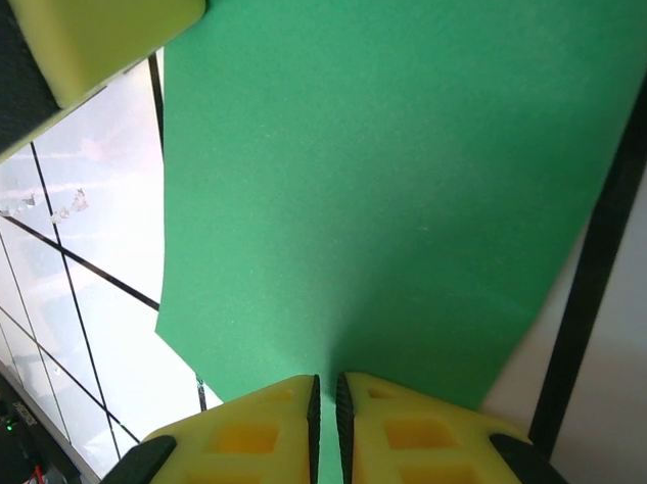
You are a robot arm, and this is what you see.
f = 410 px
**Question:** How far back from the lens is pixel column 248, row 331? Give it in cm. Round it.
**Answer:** 11

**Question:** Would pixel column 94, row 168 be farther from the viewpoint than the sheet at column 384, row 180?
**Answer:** yes

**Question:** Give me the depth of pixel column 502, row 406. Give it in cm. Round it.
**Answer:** 7

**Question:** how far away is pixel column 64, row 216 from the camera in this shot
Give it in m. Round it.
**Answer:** 0.17

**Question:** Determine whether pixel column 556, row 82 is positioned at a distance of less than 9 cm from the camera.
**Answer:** yes

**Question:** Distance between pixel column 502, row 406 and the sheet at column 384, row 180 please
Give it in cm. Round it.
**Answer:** 4

